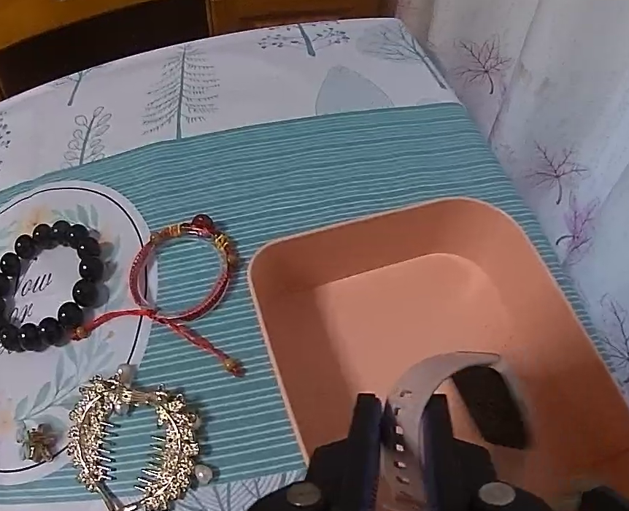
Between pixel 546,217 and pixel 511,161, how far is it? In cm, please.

9.3 cm

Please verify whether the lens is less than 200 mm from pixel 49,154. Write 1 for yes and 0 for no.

0

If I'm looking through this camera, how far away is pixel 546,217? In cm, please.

50.9 cm

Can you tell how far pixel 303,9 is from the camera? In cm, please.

79.7 cm

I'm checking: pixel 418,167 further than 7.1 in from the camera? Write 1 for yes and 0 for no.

1

